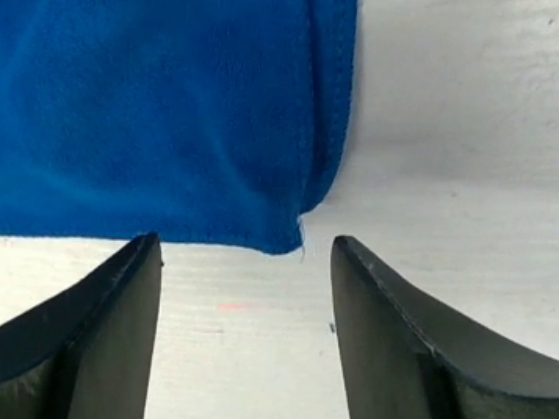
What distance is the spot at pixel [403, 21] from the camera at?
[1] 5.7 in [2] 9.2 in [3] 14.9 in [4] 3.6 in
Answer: [1]
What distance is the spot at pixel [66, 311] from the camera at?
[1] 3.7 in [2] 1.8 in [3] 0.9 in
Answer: [1]
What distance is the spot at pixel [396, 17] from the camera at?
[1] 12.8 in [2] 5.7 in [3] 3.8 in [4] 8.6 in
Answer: [2]
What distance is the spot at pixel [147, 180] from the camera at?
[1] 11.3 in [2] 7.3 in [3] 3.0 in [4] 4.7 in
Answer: [2]
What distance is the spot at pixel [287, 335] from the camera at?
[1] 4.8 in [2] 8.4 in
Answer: [2]
